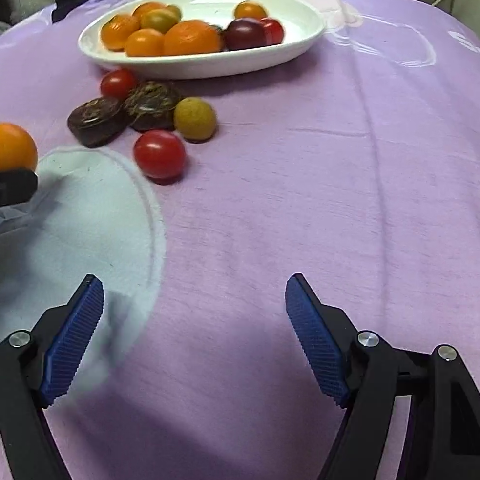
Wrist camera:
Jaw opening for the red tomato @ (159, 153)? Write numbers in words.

Three centimetres

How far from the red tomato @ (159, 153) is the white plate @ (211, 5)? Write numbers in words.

Thirty centimetres

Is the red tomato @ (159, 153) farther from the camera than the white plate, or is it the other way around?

The white plate

